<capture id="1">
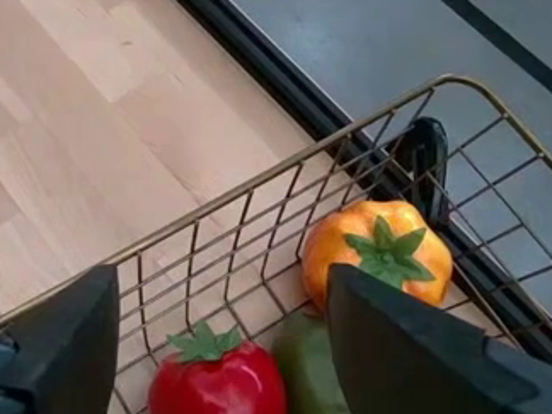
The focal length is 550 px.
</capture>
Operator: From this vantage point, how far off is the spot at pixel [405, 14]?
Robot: approx. 162.8 cm
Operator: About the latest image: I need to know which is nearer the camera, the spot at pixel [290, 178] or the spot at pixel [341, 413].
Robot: the spot at pixel [341, 413]
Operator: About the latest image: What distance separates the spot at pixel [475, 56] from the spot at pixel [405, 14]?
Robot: approx. 22.0 cm
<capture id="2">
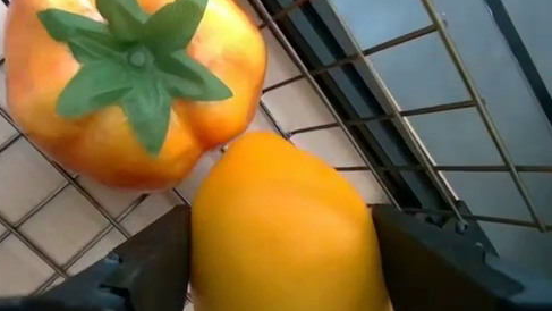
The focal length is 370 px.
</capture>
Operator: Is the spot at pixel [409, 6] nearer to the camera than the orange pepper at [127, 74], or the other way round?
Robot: the orange pepper at [127, 74]
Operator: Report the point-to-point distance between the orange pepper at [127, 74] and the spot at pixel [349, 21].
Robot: approx. 14.2 cm
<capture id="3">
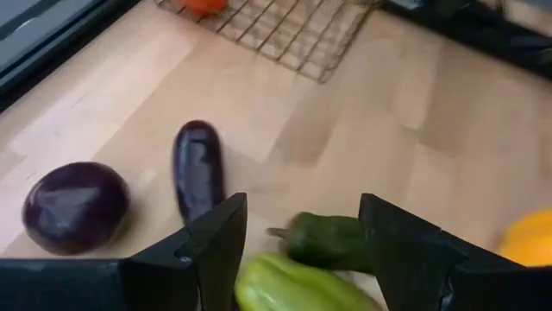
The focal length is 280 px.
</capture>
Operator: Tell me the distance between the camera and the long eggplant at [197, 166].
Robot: approx. 22.8 cm
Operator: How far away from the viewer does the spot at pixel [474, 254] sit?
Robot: approx. 6.1 cm
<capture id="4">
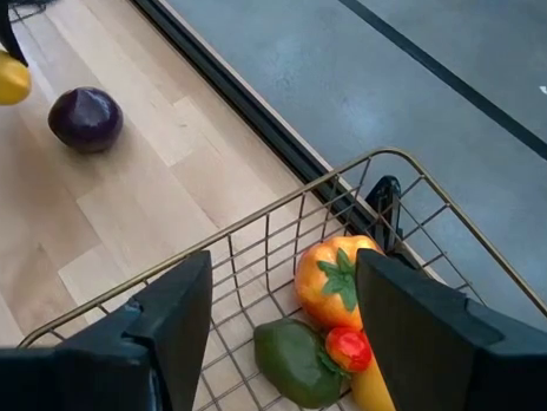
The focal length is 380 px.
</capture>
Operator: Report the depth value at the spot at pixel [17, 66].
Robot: approx. 35.3 cm
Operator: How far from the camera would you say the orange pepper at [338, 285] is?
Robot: approx. 29.8 cm
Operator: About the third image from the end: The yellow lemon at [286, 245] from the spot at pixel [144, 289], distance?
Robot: approx. 3.5 cm
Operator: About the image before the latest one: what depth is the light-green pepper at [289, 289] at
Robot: approx. 18.8 cm
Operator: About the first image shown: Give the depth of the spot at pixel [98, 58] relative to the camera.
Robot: approx. 39.2 cm
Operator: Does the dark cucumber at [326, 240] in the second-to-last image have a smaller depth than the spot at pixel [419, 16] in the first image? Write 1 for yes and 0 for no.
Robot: 1
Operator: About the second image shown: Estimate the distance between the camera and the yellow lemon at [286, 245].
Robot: approx. 8.8 cm
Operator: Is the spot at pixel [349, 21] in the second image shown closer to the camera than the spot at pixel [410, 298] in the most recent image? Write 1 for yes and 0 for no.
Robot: 0
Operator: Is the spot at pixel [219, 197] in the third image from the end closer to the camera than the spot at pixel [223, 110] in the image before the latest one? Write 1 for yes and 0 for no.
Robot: 1
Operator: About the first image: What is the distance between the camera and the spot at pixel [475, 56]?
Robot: approx. 163.2 cm
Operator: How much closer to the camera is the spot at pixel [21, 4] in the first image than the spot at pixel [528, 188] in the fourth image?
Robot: 102.4 cm
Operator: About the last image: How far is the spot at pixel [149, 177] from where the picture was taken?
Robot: approx. 38.7 cm
